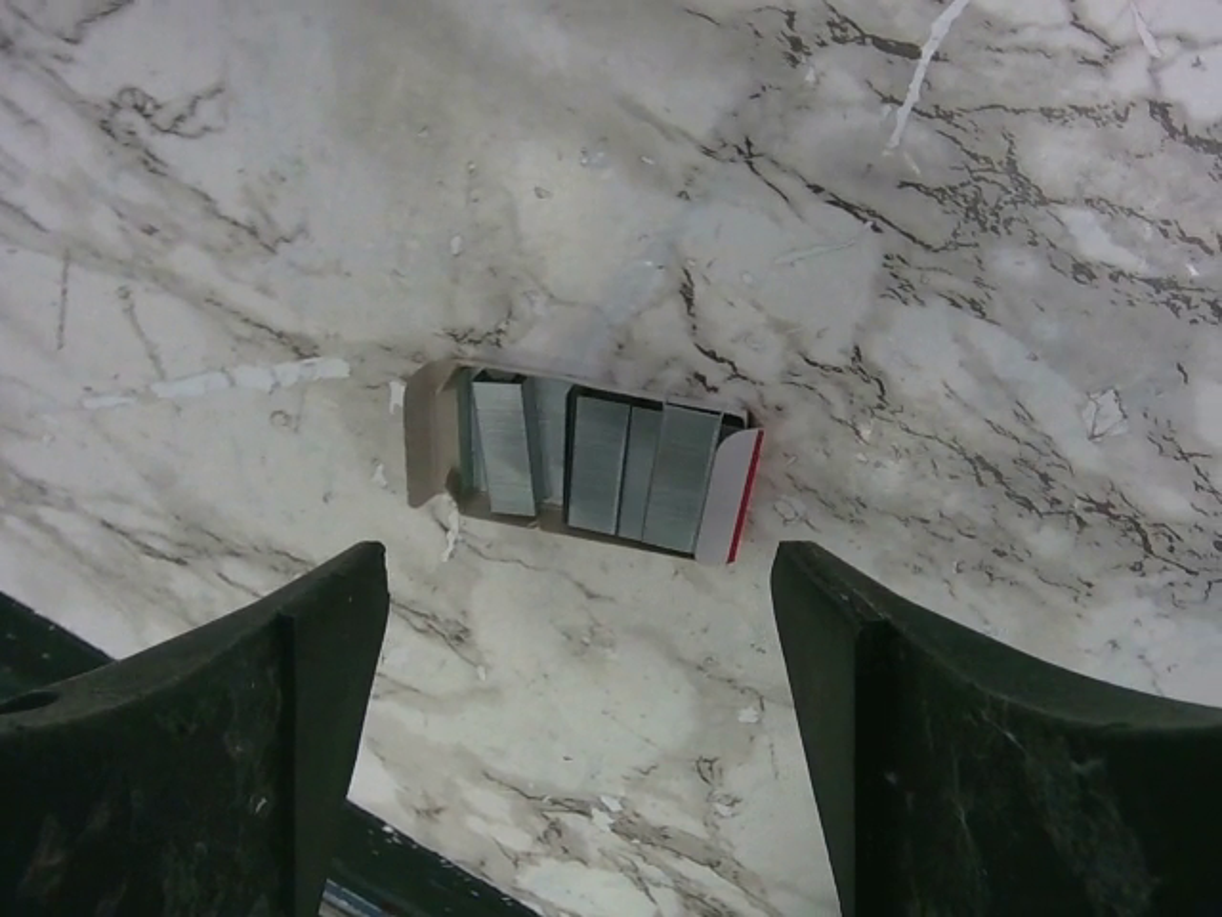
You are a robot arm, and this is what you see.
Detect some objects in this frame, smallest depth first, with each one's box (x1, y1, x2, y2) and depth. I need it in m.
silver metal block: [642, 405, 722, 554]; 0.164 m
silver metal block: [617, 407, 663, 541]; 0.171 m
silver metal block: [565, 395, 630, 535]; 0.173 m
silver metal block: [527, 378, 573, 506]; 0.180 m
open cardboard box: [403, 359, 762, 564]; 0.181 m
silver metal block: [472, 378, 538, 518]; 0.181 m

